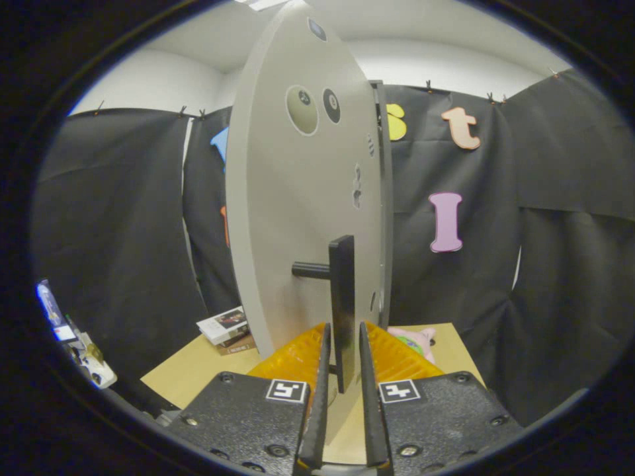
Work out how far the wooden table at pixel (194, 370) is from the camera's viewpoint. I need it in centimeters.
53.6 cm.

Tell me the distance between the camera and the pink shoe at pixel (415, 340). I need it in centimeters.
58.2 cm.

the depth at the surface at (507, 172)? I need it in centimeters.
64.4 cm.

